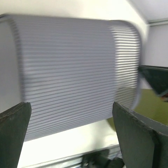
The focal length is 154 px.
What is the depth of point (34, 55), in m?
0.200
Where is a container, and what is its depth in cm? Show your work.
Location: (68, 70)
Edges: (58, 132), (64, 17)
Span in the image = √((64 − 58)² + (132 − 17)²) = 115 px
Physical span ≈ 18.9 cm
Distance from the camera = focal length × physical span ÷ span in the image = 154 × 18.9 ÷ 115 = 25.3 cm
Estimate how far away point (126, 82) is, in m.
0.335
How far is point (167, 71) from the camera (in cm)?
30.2
